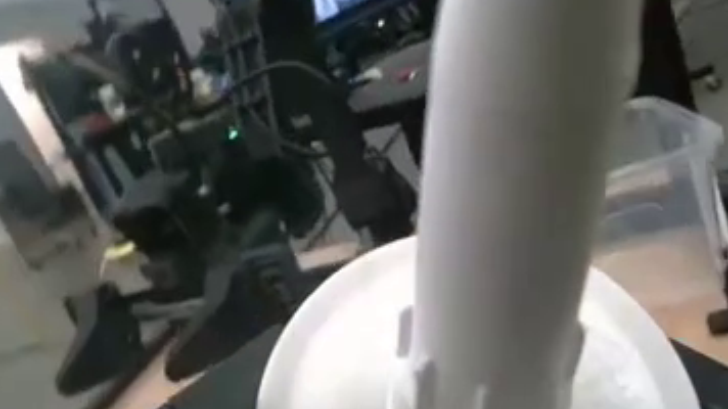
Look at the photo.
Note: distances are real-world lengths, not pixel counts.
### Length of the straight line joining the spot at pixel (706, 252) and the spot at pixel (146, 313)?
Roughly 48.5 centimeters.

### As seen in the photo, which lies farther from the camera: the spot at pixel (146, 313) or the spot at pixel (569, 125)?
The spot at pixel (146, 313).

### How far away from the viewer does the spot at pixel (225, 381) sit?
Roughly 8.1 centimeters.

### Determine whether the spot at pixel (706, 252) or the spot at pixel (391, 389) is closer to the camera.
The spot at pixel (391, 389).

### For the log: distance between the spot at pixel (686, 164) and the spot at pixel (569, 125)?
Roughly 58.0 centimeters.

